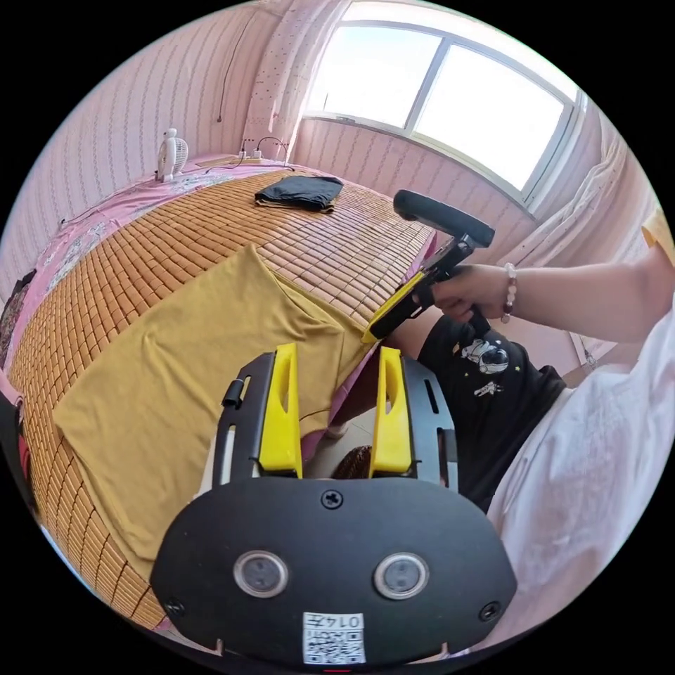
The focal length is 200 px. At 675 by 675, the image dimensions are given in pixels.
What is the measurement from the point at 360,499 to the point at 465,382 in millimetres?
206

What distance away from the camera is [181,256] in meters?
0.280

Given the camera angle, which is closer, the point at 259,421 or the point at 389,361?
the point at 259,421

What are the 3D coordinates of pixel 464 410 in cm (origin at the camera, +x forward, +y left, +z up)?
(18.3, -13.5, -7.0)

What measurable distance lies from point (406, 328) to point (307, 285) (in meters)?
0.173

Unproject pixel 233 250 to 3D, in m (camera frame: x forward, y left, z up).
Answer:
(0.310, 0.193, 0.173)

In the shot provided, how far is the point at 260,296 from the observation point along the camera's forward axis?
26.9 centimetres

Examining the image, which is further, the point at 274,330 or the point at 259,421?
the point at 274,330

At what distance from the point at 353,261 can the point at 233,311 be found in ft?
0.800

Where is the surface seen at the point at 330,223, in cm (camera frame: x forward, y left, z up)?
(44.5, 2.1, 30.5)

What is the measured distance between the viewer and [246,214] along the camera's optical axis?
403mm

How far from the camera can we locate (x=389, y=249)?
43.8 cm

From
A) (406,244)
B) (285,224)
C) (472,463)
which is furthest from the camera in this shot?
(406,244)

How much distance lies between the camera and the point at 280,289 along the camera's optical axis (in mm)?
284

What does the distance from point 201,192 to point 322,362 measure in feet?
2.441

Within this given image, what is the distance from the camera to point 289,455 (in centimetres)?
6.3

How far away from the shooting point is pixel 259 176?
0.603m

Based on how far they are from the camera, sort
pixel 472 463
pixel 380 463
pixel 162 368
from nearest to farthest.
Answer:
1. pixel 380 463
2. pixel 472 463
3. pixel 162 368

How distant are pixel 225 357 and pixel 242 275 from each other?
0.146 m

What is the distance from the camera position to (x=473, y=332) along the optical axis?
0.733ft

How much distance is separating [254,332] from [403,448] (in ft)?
0.732

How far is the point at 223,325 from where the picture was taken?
0.231m

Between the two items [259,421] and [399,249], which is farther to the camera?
[399,249]
